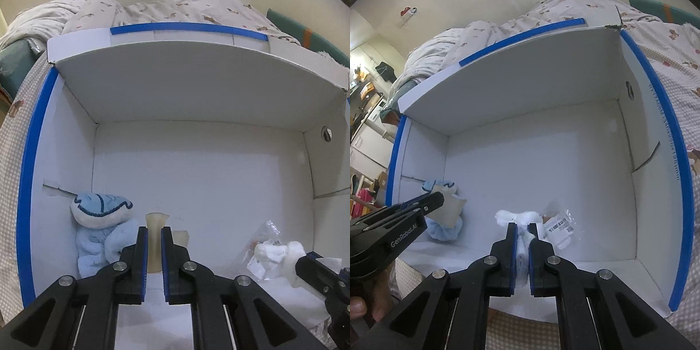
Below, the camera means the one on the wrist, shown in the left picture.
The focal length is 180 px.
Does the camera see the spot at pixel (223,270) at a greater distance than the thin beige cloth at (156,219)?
Yep
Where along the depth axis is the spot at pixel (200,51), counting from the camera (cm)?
Roughly 12.2 centimetres
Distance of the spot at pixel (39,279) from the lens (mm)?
Roughly 85 millimetres
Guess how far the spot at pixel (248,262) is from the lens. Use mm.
Roughly 185 millimetres
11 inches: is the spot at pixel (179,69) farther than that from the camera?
Nope
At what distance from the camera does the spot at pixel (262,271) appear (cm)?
Roughly 17.8 centimetres
